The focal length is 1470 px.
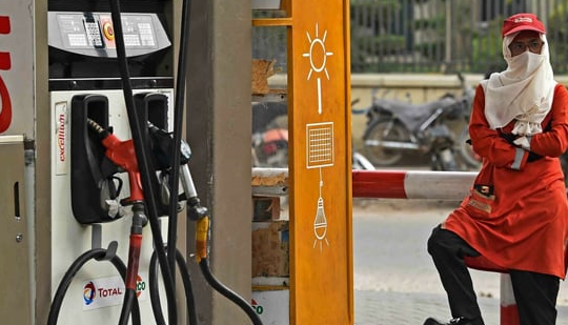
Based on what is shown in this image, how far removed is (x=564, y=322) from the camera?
929 centimetres

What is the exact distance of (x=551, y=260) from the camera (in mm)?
6184

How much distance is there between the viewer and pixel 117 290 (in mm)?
5194

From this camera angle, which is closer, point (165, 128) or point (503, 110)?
point (165, 128)

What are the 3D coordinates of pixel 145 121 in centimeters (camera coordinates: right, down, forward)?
(-48, -14, 510)

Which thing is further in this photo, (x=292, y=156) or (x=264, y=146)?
(x=264, y=146)

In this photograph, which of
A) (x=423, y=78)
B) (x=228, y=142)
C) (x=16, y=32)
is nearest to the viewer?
(x=16, y=32)

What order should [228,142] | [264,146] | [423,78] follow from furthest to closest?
[423,78] > [264,146] > [228,142]

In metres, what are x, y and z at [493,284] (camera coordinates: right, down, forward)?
(1.70, 0.99, 11.92)

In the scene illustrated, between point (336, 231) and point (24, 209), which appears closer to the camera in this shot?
point (24, 209)

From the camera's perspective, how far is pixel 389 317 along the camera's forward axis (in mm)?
9403

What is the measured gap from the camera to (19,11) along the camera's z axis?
4783 millimetres

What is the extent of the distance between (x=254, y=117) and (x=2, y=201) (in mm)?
1911

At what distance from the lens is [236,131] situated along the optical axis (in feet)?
18.8

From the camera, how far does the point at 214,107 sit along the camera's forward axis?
562 cm

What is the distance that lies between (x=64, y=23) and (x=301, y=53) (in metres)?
1.32

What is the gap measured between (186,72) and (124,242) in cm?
79

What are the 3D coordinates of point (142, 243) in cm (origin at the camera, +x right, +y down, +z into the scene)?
(-50, 29, 523)

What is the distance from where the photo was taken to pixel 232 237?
5.75m

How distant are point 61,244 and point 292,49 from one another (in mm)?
1431

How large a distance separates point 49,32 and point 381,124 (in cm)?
1518

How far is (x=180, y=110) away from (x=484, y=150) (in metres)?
1.85

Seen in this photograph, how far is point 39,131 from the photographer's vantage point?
16.0 ft
